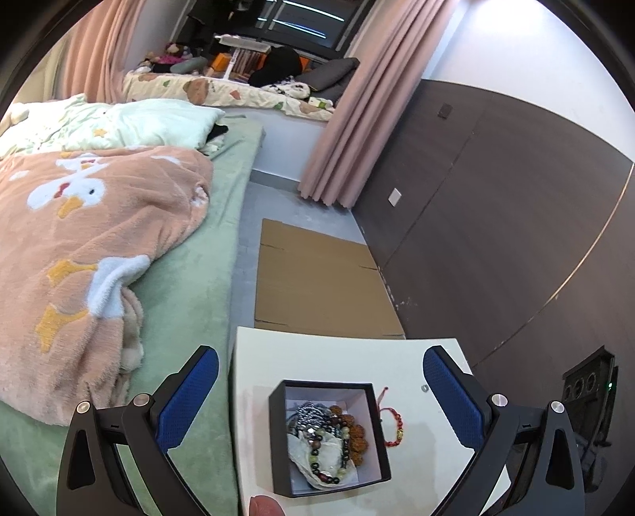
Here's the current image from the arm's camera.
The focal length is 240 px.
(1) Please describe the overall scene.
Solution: This is a bedroom with a bed on the left, covered by a green sheet and a pinkish blanket with cartoon birds on it. A white surface in front holds an open box of beaded jewelry, and flattened cardboard lies on the floor beyond it. There are pink curtains by a window at the back and dark paneling on the right wall.
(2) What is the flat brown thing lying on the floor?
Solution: It is a flat piece of cardboard.
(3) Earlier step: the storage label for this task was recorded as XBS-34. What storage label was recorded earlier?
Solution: The recorded storage label was XBS-34.
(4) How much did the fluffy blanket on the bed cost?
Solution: Can't tell from the photo.
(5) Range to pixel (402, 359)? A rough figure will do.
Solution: ~376 millimeters
